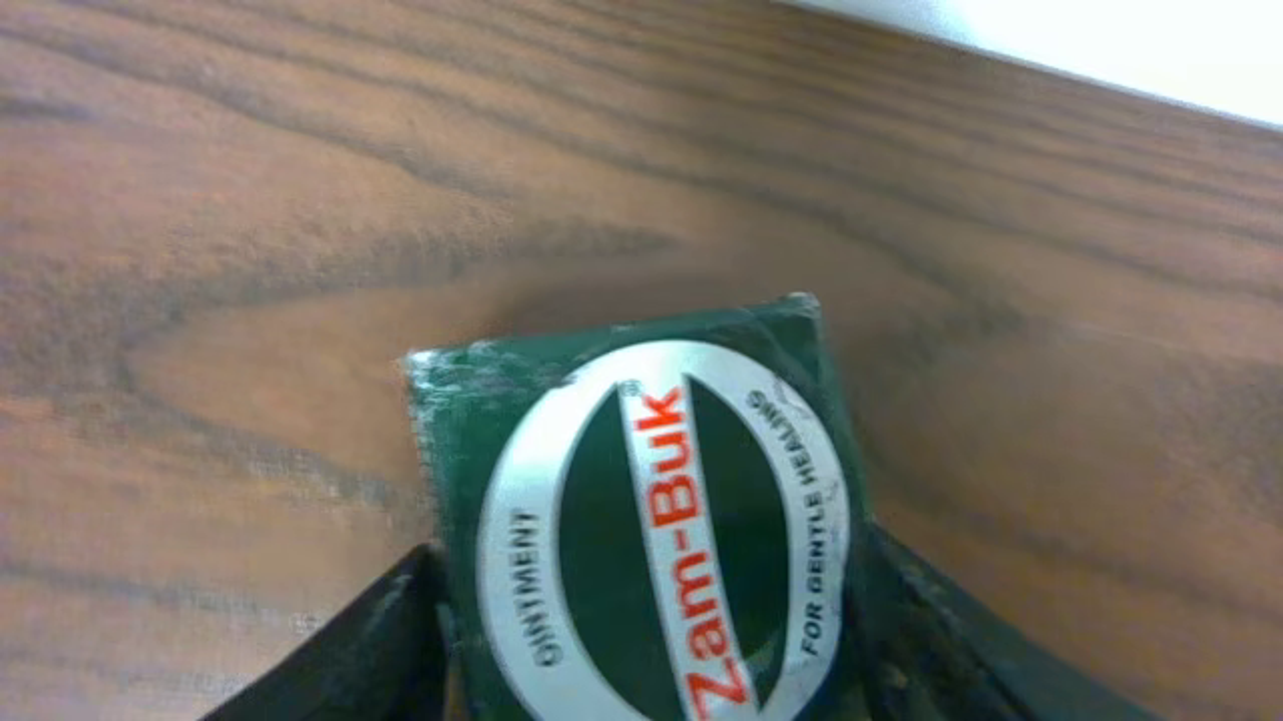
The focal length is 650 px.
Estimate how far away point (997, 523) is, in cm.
12.7
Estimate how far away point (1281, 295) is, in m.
0.150
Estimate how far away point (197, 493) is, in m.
0.109
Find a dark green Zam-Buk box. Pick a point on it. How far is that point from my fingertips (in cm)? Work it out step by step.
Where the fingertips would meet: pixel (634, 596), depth ≈ 9.5 cm
Dark green Zam-Buk box: pixel (638, 447), depth ≈ 8.2 cm
Ahead = object depth - fingertip depth = 8.2 - 9.5 = -1.3 cm
Right of the fingertips ≈ 0.1 cm
Down from the fingertips ≈ -2.4 cm
Total distance = √(ahead² + right² + down²) = √((-1.3)² + 0.1² + (-2.4)²) = 2.7 cm
